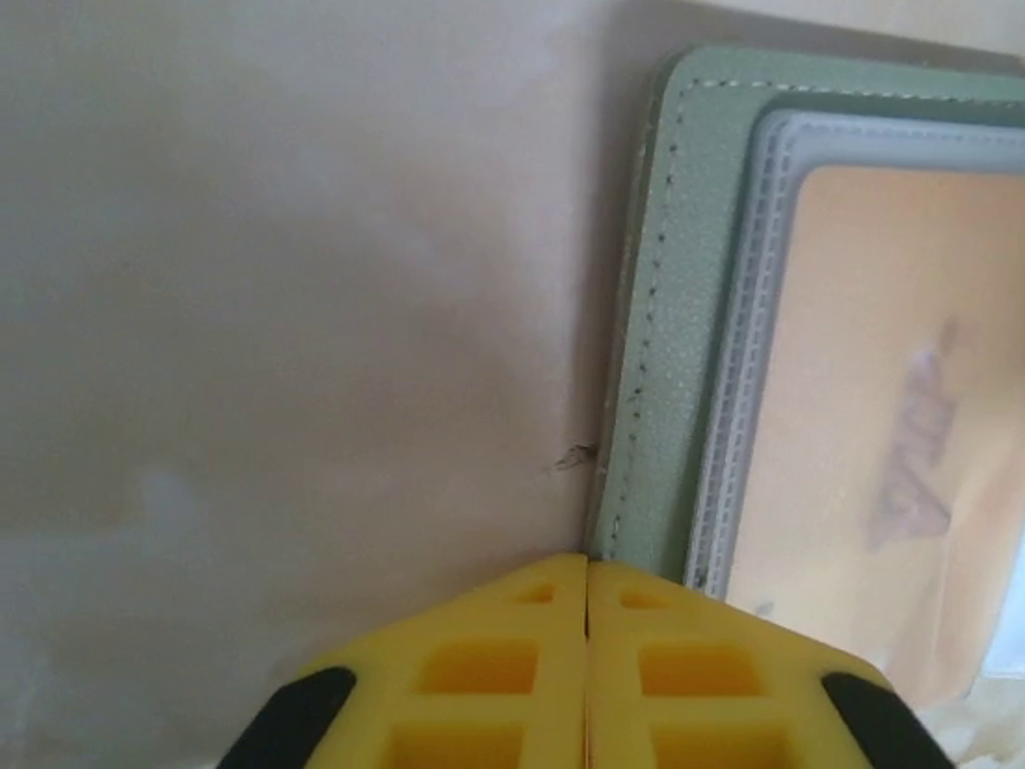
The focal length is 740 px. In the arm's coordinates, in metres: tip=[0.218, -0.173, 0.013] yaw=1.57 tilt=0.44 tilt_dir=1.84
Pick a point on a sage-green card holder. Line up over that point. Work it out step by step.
Sage-green card holder: pixel (713, 94)
Where the gripper would land: (582, 585)
Error right in the image ≈ 0.010 m
Error up in the image ≈ 0.061 m
Image right, in the arm's axes = (cos(yaw), sin(yaw)) = (cos(1.57), sin(1.57)) = (0.001, 1.000)
Image up, in the arm's axes = (-sin(yaw), cos(yaw)) = (-1.000, 0.001)
Move = error right × image right + error up × image up = 0.010 × (0.001, 1.000) + 0.061 × (-1.000, 0.001) = (-0.061, 0.010) m
Target = tip + move = (0.218, -0.173) + (-0.061, 0.010) = (0.157, -0.163) m
Distance to move = √((-0.061)² + 0.010²) = 0.062 m
Lined up before moving (within 0.02 m)? 0.062 ≥ 0.02, so no
